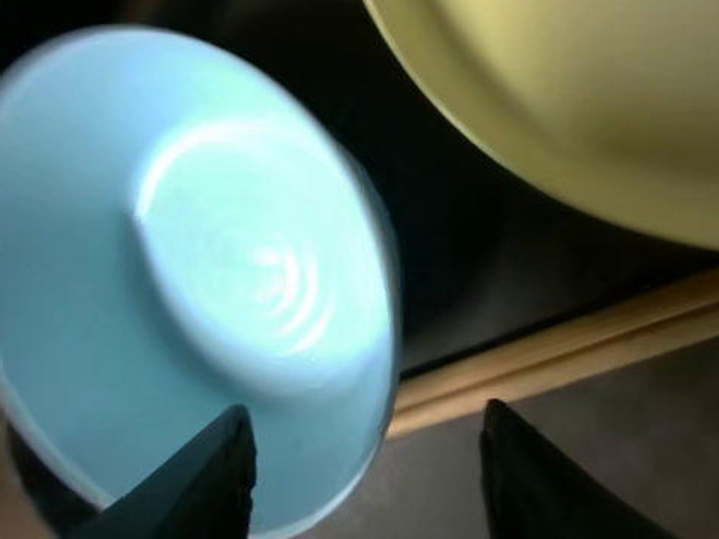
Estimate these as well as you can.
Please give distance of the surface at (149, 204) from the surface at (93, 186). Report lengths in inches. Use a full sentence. In the real scene, the surface at (149, 204) and the surface at (93, 186) are separated by 0.7 inches, point to point.
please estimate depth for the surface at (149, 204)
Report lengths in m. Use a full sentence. In camera coordinates, the surface at (149, 204) has a depth of 0.152 metres.
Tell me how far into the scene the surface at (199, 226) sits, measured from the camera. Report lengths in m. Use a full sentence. In camera coordinates, the surface at (199, 226) has a depth of 0.151 metres.
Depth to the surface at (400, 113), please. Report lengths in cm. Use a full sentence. From where the picture was taken, the surface at (400, 113) is about 12.8 centimetres away.
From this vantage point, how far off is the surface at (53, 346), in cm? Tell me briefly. The depth of the surface at (53, 346) is 13.9 centimetres.
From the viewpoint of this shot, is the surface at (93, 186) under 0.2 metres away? yes
